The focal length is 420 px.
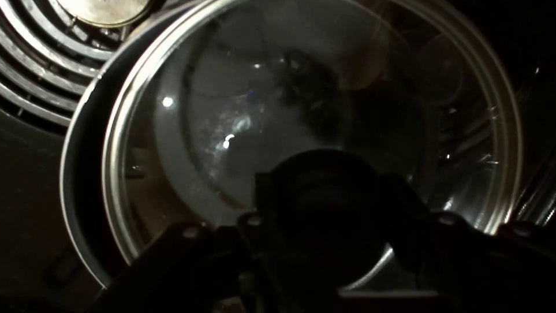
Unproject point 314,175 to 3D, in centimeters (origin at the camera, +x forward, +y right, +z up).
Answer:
(16.1, 1.4, -0.7)

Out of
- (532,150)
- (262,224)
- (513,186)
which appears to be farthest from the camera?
(532,150)

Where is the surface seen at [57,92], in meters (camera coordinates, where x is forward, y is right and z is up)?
(0.254, -0.136, 0.039)

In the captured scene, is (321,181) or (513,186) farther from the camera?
(513,186)

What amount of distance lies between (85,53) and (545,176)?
1.245 ft

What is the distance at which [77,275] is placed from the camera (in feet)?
1.016

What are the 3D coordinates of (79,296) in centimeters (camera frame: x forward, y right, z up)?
(31.7, -15.3, -10.8)

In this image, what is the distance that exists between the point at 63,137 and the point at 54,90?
0.031m

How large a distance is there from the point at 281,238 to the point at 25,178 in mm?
229

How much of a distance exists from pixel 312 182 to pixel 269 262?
63 millimetres

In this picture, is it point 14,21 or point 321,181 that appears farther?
point 14,21

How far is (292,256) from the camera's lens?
101mm

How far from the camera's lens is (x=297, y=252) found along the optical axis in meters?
0.104

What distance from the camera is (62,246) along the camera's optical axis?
29.9cm

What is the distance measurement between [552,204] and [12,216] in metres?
0.432

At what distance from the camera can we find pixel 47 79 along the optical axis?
24.9 centimetres

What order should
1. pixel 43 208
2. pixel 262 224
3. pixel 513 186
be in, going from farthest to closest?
pixel 43 208, pixel 513 186, pixel 262 224

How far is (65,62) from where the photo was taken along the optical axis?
0.248m

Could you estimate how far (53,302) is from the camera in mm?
313

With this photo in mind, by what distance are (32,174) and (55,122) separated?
4.3cm

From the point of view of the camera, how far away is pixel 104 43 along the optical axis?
254 millimetres

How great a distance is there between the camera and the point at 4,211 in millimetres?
277

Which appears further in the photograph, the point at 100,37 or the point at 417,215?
the point at 100,37
